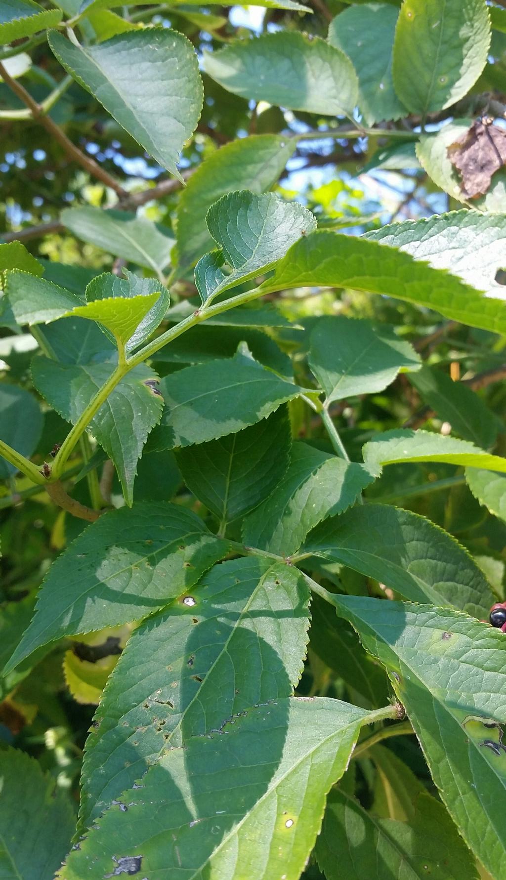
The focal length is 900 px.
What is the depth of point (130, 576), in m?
0.333
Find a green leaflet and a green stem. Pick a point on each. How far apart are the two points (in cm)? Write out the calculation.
Green leaflet: at (197, 671), depth ≈ 31.1 cm
Green stem: at (136, 361), depth ≈ 32.0 cm
Offset in the image plane ≈ 11.0 cm
Depth offset = 32.0 - 31.1 = 0.9 cm
Total distance = √(offset in the image plane² + depth offset²) = √(11.0² + 0.9²) = 11.0 cm
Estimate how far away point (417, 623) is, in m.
0.328
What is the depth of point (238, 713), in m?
0.305
